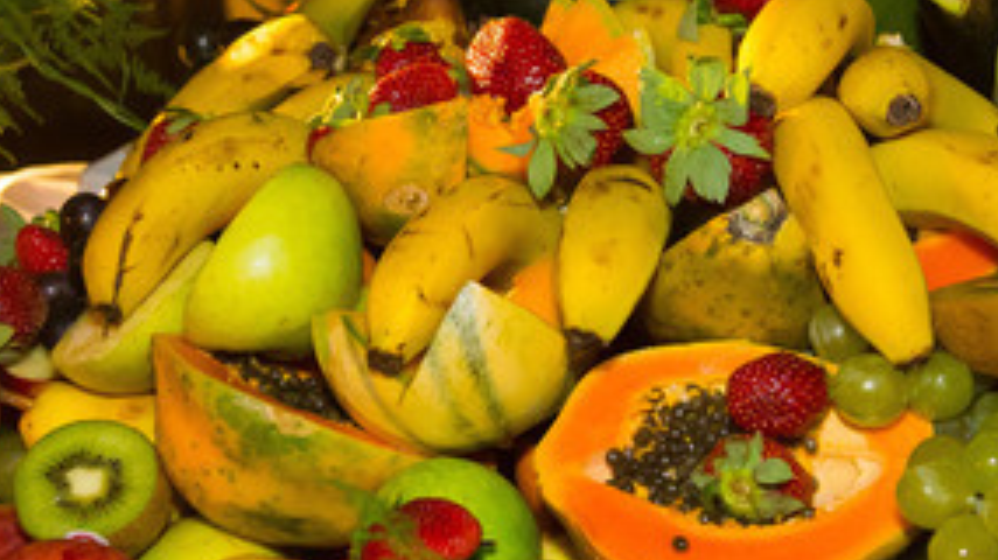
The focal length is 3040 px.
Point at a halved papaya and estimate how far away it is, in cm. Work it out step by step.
Location: (691, 540)
Endpoints: (534, 460), (908, 537)
Size in the image = √((908 − 534)² + (537 − 460)²) = 382 px
Real size ≈ 14.5 cm
Depth = focal length × real size ÷ size in the image = 3040 × 14.5 ÷ 382 = 115.4 cm
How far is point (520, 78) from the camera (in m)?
1.250
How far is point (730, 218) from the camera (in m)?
1.218
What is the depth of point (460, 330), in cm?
115.4
